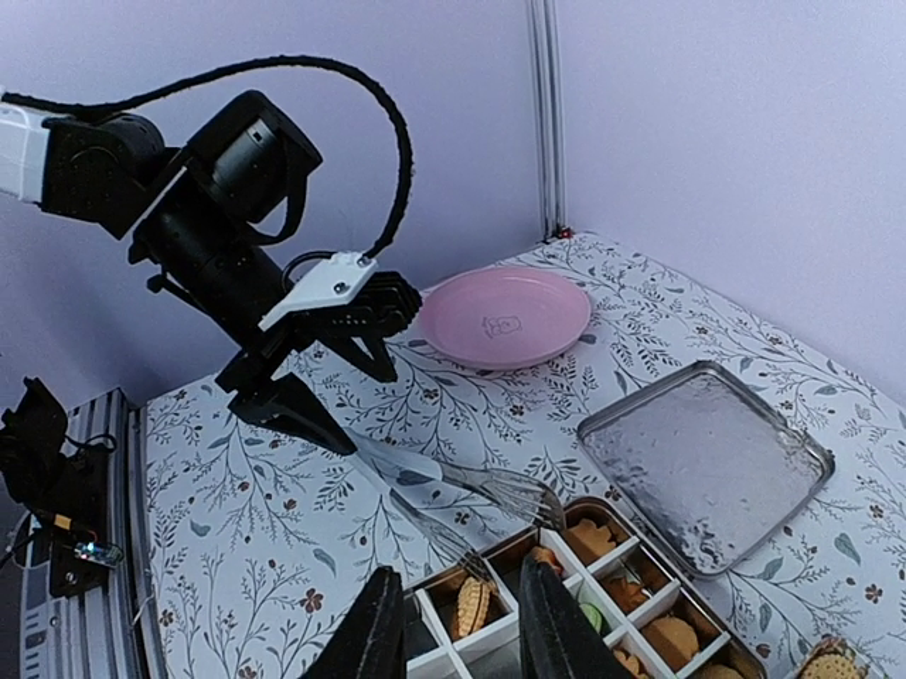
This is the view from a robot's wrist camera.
How far in the gripper's pointing direction does the grey divided box located at [486, 654] lie beyond the fingertips?
A: 8.3 centimetres
B: 17.3 centimetres
A
How far should the hand move laterally to line up with the grey divided box located at [486, 654]?
right: 1.9 centimetres
Does the hand have to go higher or lower in its camera image to point at the grey divided box located at [486, 654]?
A: down
B: up
A
